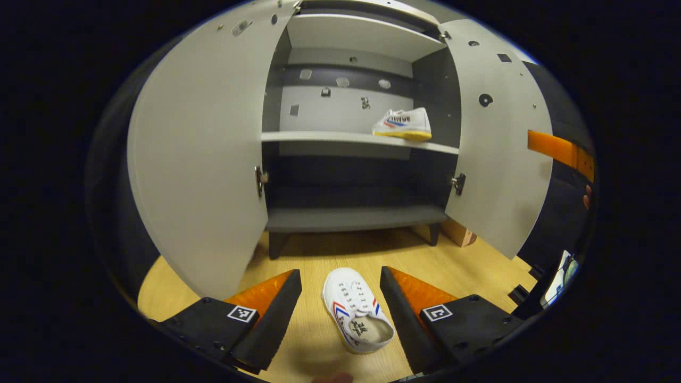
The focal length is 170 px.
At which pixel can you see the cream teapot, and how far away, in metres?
Not in frame
Find a shelf and give the pixel.
(401, 141)
Locate a light wood floor and estimate the distance from the camera (metres).
(468, 266), 0.33 m
does the shoe cabinet located at (351, 218) exceed 0.3 m in distance from the camera
(yes/no)
Yes
